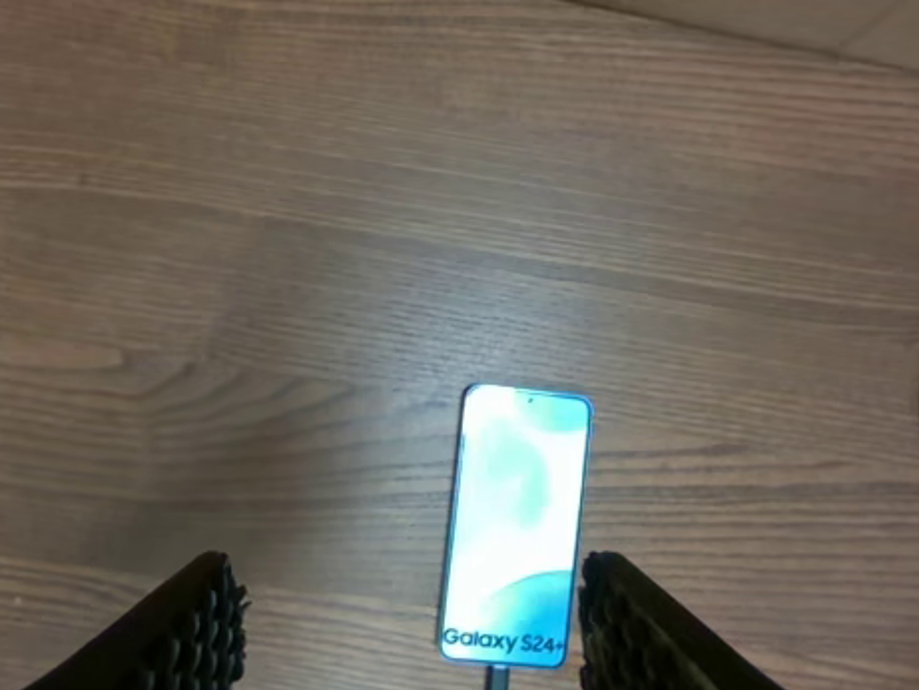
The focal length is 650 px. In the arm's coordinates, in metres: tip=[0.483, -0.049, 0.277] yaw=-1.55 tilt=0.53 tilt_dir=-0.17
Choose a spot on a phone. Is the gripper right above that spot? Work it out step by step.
Phone: at (525, 425)
Where the gripper would land: (336, 448)
Gap right in the picture ≈ 0.108 m
Gap up in the picture ≈ 0.014 m
Picture right, in the arm's axes = (cos(yaw), sin(yaw)) = (cos(-1.55), sin(-1.55)) = (0.021, -1.000)
Picture up, in the arm's axes = (-sin(yaw), cos(yaw)) = (1.000, 0.021)
Move = gap right × picture right + gap up × picture up = 0.108 × (0.021, -1.000) + 0.014 × (1.000, 0.021) = (0.016, -0.108) m
New position = tip + move = (0.483, -0.049) + (0.016, -0.108) = (0.499, -0.157) m
Distance to move = √(0.016² + (-0.108)²) = 0.109 m
Lined up (within 0.02 m)? 0.109 ≥ 0.02, so no
